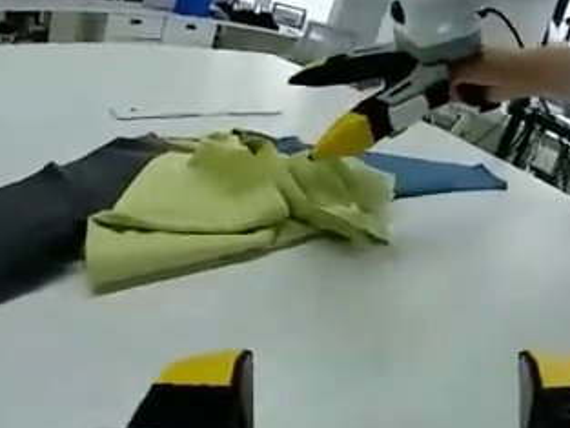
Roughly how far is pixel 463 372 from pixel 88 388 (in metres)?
0.22

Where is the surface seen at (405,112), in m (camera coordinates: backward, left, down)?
(-0.285, -0.093, -0.081)

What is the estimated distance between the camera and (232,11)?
2646 millimetres

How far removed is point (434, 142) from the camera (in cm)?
74.1

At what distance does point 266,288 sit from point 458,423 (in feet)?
0.49

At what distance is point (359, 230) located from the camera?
0.32 metres

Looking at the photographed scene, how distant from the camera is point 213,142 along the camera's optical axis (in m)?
0.35

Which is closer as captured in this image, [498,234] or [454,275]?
[454,275]

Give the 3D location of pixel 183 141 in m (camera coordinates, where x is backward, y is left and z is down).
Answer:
(-0.444, 0.125, -0.084)

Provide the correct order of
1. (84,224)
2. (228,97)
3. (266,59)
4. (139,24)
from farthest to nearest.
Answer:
1. (139,24)
2. (266,59)
3. (228,97)
4. (84,224)

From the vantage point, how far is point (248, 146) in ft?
1.17

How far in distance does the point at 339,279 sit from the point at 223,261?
0.288ft

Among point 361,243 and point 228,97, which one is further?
point 228,97

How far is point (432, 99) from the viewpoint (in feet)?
0.94

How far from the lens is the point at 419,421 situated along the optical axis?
7.13 inches

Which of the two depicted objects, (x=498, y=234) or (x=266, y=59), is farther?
(x=266, y=59)

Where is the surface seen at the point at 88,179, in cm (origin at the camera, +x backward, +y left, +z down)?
(-32.0, 18.4, -2.8)

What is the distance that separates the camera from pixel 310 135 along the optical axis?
1.912 ft

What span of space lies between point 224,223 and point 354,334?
0.13 m

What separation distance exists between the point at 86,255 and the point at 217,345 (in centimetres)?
10.0

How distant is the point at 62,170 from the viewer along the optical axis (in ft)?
1.05

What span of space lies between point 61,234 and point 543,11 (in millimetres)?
5401

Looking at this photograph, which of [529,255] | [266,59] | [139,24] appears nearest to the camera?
[529,255]
